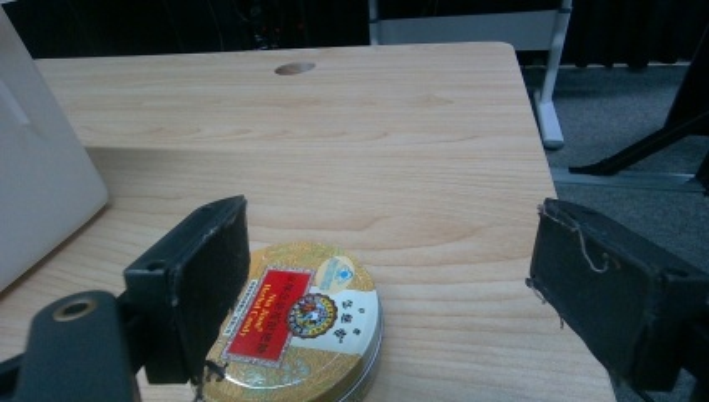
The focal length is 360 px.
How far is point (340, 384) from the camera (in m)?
0.11
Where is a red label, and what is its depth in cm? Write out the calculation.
Position in the image: (261, 335)
Endpoints: (250, 359), (291, 269)
Size in the image = √((291 - 250)² + (359 - 269)²) = 99 px
Actual size ≈ 3.7 cm
Distance from the camera = focal length · actual size / size in the image = 360 · 3.7 / 99 = 13.5 cm
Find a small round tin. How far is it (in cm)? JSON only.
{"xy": [293, 352], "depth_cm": 11.7}
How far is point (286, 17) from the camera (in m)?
1.65
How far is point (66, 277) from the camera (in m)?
0.19
